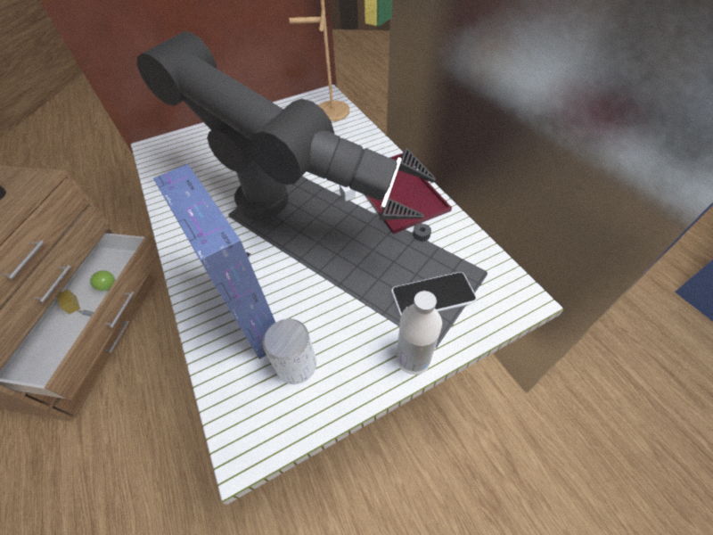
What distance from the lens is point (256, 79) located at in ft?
3.803

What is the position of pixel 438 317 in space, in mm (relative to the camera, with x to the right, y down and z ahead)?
(123, 75, 550)

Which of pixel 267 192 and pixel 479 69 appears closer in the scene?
pixel 267 192

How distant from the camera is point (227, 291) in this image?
51.1 centimetres

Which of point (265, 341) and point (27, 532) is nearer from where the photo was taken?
point (265, 341)

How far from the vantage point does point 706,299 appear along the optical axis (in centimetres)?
154.6

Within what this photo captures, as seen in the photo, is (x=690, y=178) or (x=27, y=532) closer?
(x=690, y=178)

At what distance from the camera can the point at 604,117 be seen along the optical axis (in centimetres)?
74.0

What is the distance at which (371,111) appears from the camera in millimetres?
2659

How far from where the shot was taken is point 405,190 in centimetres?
93.8

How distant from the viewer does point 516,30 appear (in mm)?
839

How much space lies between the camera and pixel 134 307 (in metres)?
1.655

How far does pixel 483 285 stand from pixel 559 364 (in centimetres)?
96.5

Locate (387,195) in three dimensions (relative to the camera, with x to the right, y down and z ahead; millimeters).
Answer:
(53, -123, 634)

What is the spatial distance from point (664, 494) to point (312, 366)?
1.339 m

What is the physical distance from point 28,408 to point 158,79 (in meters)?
1.331

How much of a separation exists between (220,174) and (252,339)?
57.7 cm

